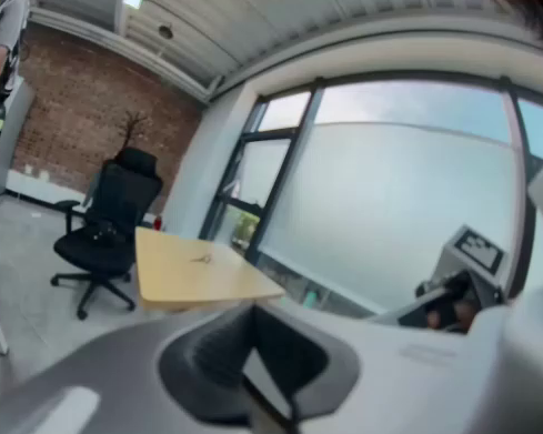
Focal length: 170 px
How far does the camera sit from the point at [310, 157] (m)?
1.45
If I'm looking through this camera, how far away is the point at [315, 258] (m)?
1.20
i need the depth for the point at [198, 122]
Give it in m.
2.61
I'm trying to figure out if the point at [222, 118] or the point at [350, 200] is closer to the camera. Which?
point at [350, 200]
Which sits closer to the camera, the point at [295, 226] or the point at [232, 143], in this frame?
point at [295, 226]
Can you estimate how far the point at [222, 118] is from the point at [350, 200] (m)?
1.92
